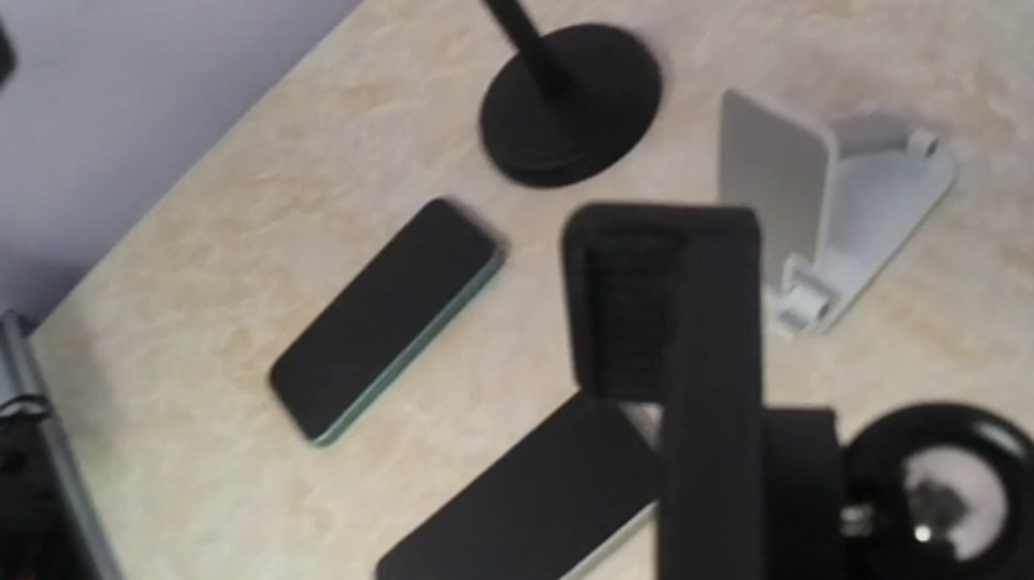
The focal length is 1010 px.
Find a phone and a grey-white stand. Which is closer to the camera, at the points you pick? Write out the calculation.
Phone: pixel (407, 294), depth: about 54.2 cm
Grey-white stand: pixel (859, 178), depth: about 47.9 cm
Comparison: 47.9 < 54.2
Closer: grey-white stand
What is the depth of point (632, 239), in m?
0.119
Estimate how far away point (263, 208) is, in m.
0.651
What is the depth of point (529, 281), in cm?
52.6
